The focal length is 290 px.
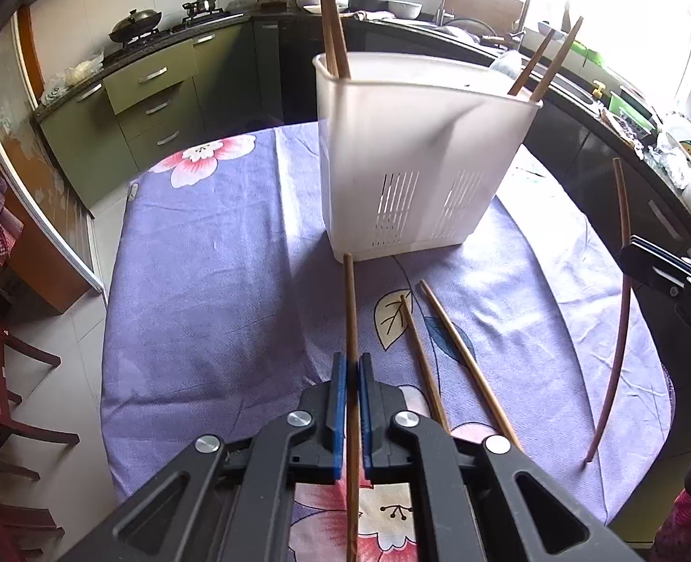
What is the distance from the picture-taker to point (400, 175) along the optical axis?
0.559 ft

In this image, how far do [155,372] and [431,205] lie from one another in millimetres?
249

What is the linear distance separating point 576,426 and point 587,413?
2.1cm

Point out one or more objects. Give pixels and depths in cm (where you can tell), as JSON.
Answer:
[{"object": "white holder", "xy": [420, 170], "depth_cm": 16.9}, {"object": "chopstick", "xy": [350, 312]}, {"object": "tablecloth", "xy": [201, 289], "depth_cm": 22.9}]

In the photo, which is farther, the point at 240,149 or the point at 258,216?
the point at 240,149

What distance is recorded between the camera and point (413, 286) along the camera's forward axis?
237 mm

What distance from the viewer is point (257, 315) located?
21.8 centimetres

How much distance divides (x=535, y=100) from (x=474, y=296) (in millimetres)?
167

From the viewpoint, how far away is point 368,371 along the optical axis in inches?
4.03

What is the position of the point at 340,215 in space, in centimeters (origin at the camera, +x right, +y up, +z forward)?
(-0.4, 4.4, 19.4)

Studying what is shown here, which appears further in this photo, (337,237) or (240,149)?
(240,149)

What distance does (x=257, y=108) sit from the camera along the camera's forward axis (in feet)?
5.252

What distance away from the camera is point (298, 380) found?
7.57 inches

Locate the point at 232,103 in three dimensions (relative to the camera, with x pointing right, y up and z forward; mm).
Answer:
(-691, 1091, 1452)

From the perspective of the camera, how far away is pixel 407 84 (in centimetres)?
11.4

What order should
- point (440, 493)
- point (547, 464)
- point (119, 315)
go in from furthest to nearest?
point (119, 315) > point (547, 464) > point (440, 493)

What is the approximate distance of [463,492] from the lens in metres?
0.047

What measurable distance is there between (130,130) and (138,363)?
5.211 ft
